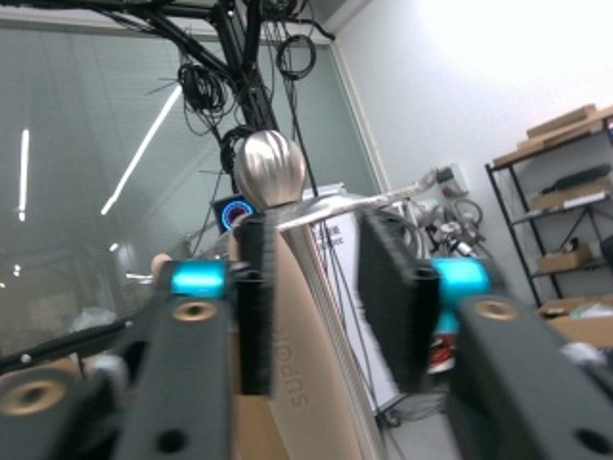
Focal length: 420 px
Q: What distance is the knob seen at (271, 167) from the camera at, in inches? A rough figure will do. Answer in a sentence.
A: The knob seen at (271, 167) has a depth from the camera of 7 inches.
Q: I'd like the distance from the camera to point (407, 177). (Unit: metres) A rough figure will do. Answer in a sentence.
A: In this image, the depth of point (407, 177) is roughly 3.55 metres.
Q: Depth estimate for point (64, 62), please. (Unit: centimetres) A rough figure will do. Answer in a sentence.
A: The z-distance from the camera to point (64, 62) is 267 centimetres.
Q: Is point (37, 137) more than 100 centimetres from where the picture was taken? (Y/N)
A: Y.
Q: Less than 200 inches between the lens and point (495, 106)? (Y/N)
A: Y.
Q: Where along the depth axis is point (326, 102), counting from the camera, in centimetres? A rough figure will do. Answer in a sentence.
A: In camera coordinates, point (326, 102) has a depth of 368 centimetres.
